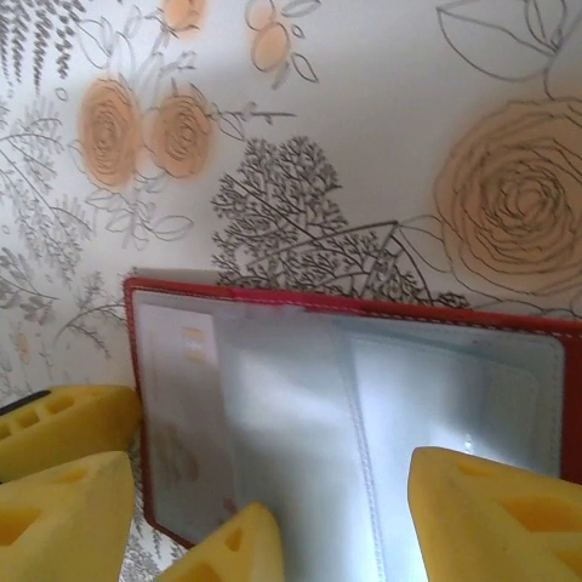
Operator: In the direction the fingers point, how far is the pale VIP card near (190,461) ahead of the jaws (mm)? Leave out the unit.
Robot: 64
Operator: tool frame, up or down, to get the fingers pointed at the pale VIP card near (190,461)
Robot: down
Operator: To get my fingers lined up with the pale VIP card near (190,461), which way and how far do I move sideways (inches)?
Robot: left: 1.1
